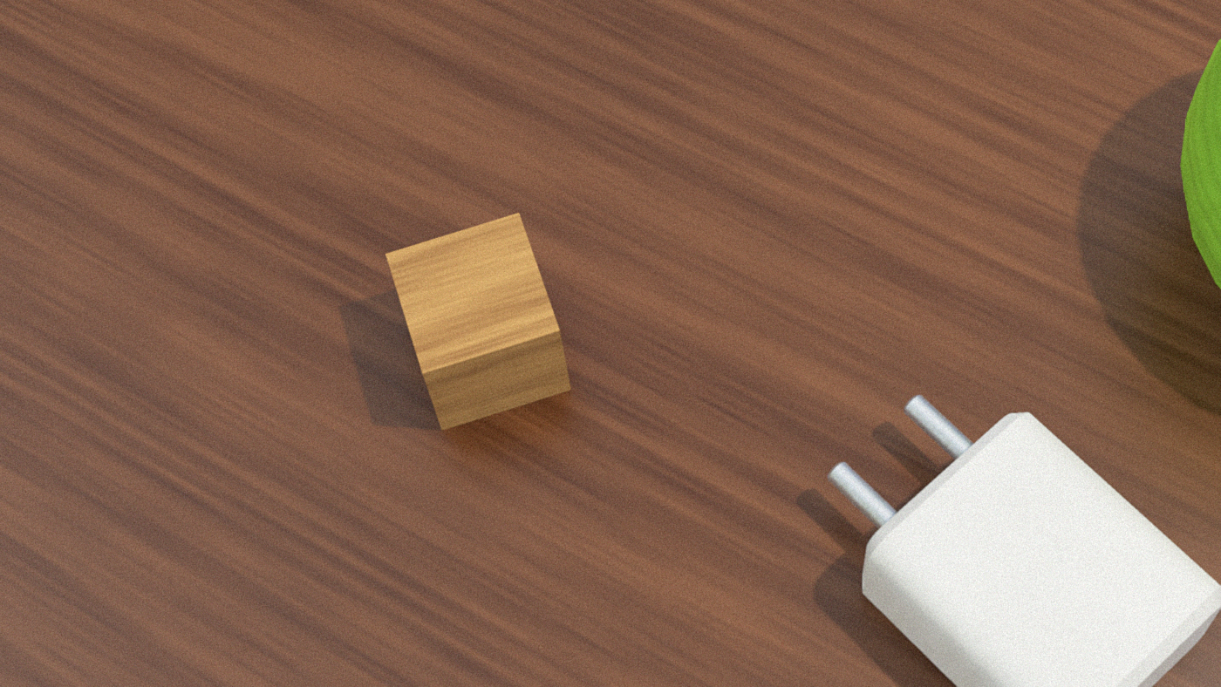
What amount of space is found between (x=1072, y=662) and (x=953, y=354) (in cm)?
7.4

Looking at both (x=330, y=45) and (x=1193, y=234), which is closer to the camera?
(x=1193, y=234)

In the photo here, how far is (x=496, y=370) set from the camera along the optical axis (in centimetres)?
36.9

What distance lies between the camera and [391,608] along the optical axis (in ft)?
1.21

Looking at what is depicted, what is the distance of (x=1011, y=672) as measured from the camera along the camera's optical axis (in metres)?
0.33

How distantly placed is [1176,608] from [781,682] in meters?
0.07

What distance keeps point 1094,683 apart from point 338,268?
16.5 cm

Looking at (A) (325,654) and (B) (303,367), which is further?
(B) (303,367)

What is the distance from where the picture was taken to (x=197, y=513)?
1.245 ft

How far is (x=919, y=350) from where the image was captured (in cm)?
38.5

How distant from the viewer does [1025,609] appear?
13.19 inches

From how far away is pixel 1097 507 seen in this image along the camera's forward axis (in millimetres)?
342

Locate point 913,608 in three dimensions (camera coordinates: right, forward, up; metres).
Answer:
(0.051, 0.342, -0.044)

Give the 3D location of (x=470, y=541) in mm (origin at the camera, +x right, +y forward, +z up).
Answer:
(-26, 374, -36)

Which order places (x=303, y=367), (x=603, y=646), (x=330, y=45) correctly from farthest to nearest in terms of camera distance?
1. (x=330, y=45)
2. (x=303, y=367)
3. (x=603, y=646)

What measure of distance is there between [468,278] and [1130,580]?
126 millimetres

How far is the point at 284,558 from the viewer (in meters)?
0.37
